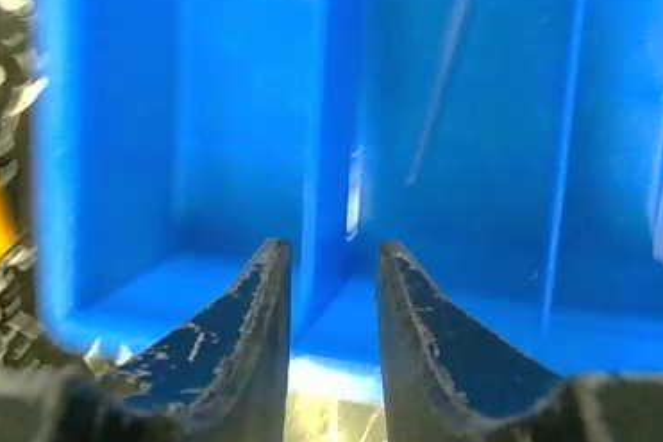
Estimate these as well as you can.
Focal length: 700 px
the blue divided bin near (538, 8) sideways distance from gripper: Right 7.7 centimeters.
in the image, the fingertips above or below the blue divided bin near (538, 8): Below.
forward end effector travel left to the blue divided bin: 13.8 centimeters.
